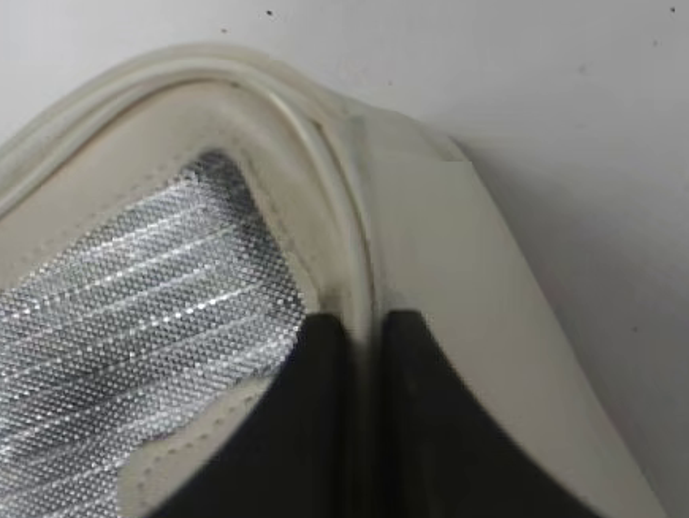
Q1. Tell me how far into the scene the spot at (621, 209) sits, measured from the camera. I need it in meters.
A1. 0.232 m.

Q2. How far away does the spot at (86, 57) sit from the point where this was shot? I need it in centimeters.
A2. 29.8 cm.

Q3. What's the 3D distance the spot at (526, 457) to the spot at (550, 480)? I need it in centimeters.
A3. 0.5 cm.

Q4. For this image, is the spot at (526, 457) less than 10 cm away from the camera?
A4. Yes.

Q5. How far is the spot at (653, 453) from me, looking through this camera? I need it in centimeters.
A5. 23.3 cm.

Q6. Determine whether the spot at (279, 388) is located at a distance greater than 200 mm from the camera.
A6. No.

